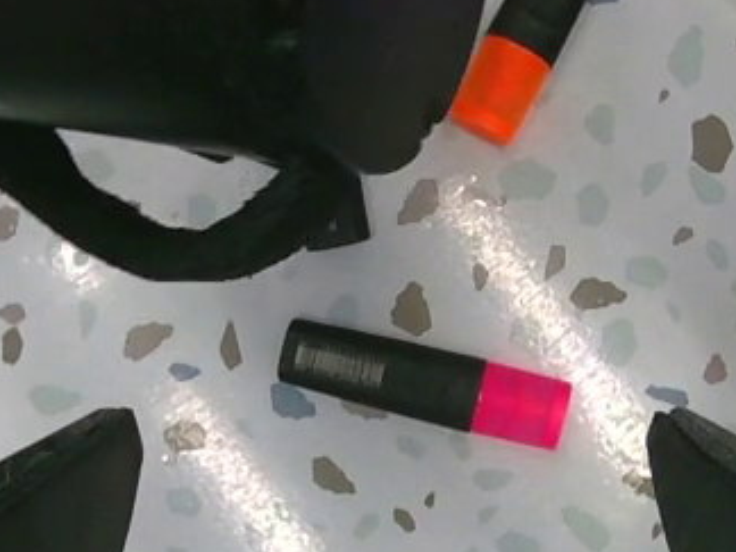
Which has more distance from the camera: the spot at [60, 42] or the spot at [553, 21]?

the spot at [553, 21]

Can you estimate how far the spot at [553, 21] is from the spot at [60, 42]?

~10.2 in

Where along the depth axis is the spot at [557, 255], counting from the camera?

~13.1 in

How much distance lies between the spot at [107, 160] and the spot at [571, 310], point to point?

~7.2 in

